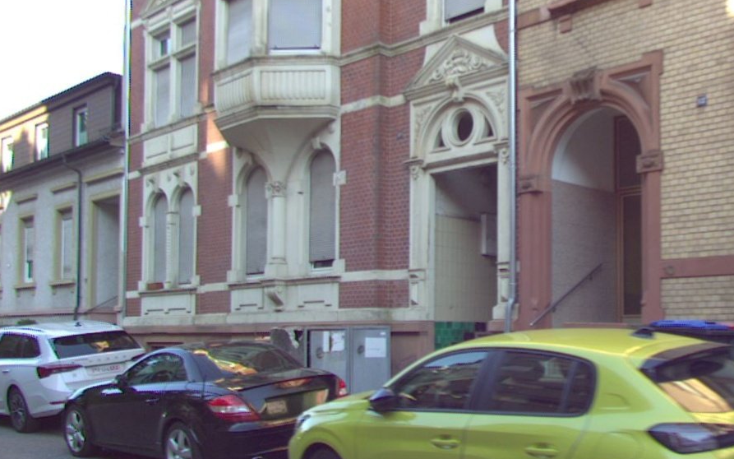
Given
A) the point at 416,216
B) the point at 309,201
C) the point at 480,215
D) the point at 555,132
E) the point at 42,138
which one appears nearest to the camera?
the point at 555,132

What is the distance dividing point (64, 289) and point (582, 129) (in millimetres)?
16800

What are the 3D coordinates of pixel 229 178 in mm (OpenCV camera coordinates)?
(-2769, -1006, 17644)

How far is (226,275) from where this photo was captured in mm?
17441

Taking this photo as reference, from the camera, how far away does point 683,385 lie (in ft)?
13.9

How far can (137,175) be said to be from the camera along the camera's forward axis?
21.3 meters

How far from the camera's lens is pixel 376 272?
13950 millimetres

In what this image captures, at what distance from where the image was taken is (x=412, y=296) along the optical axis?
1346 cm

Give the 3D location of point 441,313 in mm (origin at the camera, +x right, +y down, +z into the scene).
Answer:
(1270, 1376, 13683)

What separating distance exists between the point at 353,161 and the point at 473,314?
334 centimetres

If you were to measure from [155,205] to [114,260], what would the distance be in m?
3.45

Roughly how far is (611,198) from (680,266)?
3.24 m

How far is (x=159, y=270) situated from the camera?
20.6 metres

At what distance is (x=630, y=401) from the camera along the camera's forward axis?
4.32 meters

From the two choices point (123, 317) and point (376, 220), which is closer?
point (376, 220)

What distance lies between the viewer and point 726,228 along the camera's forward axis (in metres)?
9.52

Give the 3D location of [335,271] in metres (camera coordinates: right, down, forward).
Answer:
(-0.52, 0.73, 14.74)

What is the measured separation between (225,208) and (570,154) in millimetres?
8021

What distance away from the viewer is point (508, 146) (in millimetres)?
12227

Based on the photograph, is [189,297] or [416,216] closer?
[416,216]

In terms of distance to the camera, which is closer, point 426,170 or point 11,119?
point 426,170

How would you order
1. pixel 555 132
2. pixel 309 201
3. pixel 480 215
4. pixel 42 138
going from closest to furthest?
pixel 555 132
pixel 480 215
pixel 309 201
pixel 42 138

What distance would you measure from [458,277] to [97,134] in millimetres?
13749
